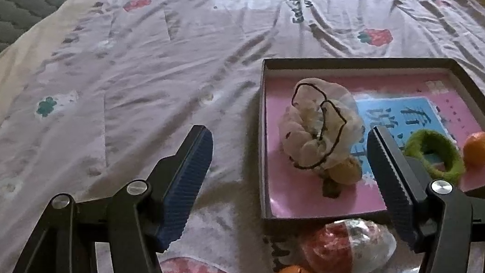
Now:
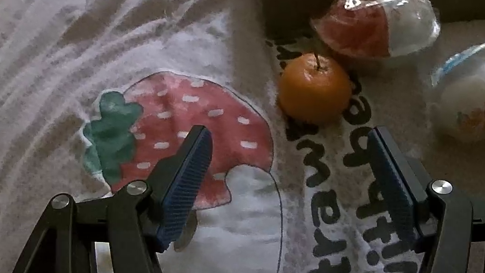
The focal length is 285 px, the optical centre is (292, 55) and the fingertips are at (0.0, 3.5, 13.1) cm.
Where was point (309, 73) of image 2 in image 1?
out of view
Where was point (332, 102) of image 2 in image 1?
out of view
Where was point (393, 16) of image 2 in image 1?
[356, 256]
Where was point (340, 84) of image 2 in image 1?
out of view
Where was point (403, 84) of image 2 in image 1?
out of view
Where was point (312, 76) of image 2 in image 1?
out of view
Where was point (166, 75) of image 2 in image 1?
[188, 261]
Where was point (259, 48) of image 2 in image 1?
[258, 247]
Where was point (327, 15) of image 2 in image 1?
[311, 244]
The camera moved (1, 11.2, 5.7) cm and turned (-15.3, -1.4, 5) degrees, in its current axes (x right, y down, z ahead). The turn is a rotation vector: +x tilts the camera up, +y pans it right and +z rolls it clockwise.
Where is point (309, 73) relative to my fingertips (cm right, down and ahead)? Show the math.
In image 1: out of view, so can't triangulate
Estimated depth: about 14.0 cm
Right of the camera = (x - centre x) * depth / focal length = (309 - 292) * 14.0 / 285 = 0.8 cm
Down from the camera = (y - centre y) * depth / focal length = (73 - 55) * 14.0 / 285 = 0.9 cm
Offset = (right, down, depth) - fingertips = (0.8, 0.9, 14.0) - (0.0, 3.5, 13.1) = (0.8, -2.6, 0.9) cm
Would the fingertips close on that exact spot? no
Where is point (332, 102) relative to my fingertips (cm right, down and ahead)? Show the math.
In image 1: out of view, so can't triangulate
Estimated depth: about 13.9 cm
Right of the camera = (x - centre x) * depth / focal length = (332 - 292) * 13.9 / 285 = 2.0 cm
Down from the camera = (y - centre y) * depth / focal length = (102 - 55) * 13.9 / 285 = 2.3 cm
Offset = (right, down, depth) - fingertips = (2.0, 2.3, 13.9) - (0.0, 3.5, 13.1) = (2.0, -1.2, 0.8) cm
Would the fingertips close on that exact spot? maybe
